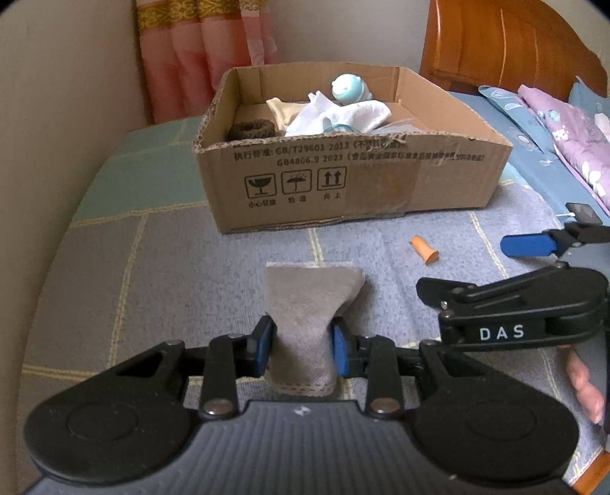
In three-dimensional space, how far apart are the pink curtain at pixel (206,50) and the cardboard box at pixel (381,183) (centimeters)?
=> 56.4 centimeters or so.
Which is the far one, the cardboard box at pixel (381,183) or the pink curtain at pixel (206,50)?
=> The pink curtain is the farther one.
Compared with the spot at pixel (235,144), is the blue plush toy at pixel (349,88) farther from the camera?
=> Yes.
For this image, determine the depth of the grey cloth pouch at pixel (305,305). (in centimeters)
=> 14.5 centimeters or so.
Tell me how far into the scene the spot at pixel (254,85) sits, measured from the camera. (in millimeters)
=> It's roughly 339 millimeters from the lens.
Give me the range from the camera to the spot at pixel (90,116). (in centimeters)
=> Around 29.3 centimeters.
